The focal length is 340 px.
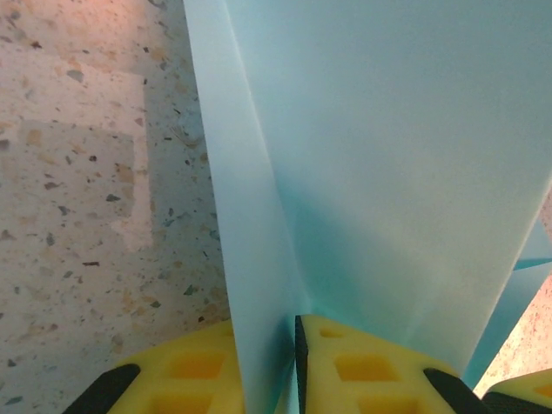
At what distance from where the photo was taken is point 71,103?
7.0cm

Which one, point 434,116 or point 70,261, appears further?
point 434,116

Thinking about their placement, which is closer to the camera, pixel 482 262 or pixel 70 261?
pixel 70 261

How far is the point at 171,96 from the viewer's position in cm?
8.0

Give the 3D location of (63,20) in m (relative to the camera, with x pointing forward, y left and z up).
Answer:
(0.068, 0.043, 0.038)

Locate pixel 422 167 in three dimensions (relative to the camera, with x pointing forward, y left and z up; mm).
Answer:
(99, -43, 12)

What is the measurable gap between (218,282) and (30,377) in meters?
0.044

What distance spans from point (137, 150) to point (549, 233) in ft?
0.742

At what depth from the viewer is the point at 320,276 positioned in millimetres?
103

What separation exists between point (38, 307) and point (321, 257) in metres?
0.071

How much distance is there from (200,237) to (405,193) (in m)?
0.061

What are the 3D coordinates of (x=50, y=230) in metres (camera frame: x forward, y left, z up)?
(0.070, 0.047, -0.005)

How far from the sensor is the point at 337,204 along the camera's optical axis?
101 millimetres

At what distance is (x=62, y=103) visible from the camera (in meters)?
0.069

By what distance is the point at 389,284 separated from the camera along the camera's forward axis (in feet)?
0.344

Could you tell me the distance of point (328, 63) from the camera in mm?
91

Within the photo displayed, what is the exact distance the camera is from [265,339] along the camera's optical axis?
0.076 meters

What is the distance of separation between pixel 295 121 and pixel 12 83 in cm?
6.2

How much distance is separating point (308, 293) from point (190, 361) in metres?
0.045

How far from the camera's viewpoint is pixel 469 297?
0.106 m
